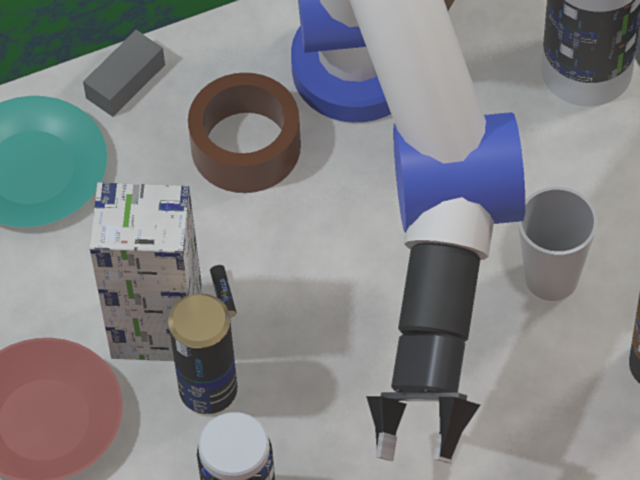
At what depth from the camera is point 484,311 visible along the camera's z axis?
241.0 cm

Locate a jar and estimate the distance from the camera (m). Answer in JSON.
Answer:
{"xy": [235, 449], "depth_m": 2.207}

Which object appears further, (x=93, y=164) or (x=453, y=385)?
(x=93, y=164)

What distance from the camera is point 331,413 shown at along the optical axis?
2.36 meters

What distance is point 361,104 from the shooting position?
249.0 centimetres

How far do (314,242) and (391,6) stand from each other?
34.8cm

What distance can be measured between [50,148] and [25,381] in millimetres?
249

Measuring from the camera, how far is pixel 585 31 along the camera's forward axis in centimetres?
241.7

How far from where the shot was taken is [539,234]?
7.884 feet

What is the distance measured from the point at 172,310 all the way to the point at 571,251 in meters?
0.35

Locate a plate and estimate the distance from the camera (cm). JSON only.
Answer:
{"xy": [55, 409], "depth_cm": 236.5}

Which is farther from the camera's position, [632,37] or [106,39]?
[106,39]

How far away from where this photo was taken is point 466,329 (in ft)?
7.39

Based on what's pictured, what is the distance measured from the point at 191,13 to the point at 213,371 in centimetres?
76.4

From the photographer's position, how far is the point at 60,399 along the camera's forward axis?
7.776 ft

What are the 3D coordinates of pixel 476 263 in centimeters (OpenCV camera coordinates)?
(13.4, 2.0, 226.3)

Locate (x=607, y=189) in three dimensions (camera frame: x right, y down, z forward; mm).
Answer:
(269, -47, 2473)

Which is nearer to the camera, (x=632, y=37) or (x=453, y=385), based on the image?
(x=453, y=385)

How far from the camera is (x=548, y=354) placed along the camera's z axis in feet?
7.83
